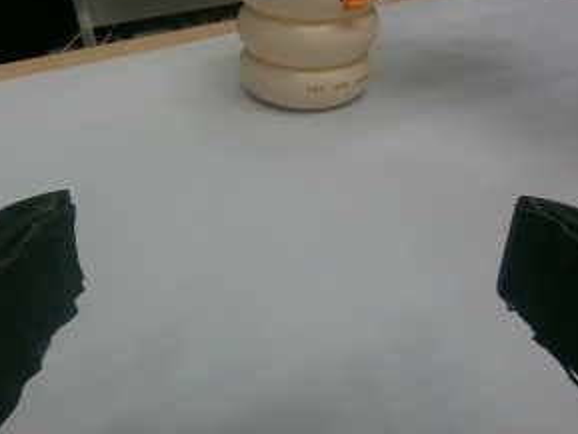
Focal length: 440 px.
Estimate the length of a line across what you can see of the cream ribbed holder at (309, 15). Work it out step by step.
True span ≈ 9.6 cm
Edge pixels: (239, 32), (377, 32)
Apparent span = 377 - 239 = 138 px
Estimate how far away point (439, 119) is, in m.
0.31
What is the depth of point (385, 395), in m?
0.16
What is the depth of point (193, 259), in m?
0.21
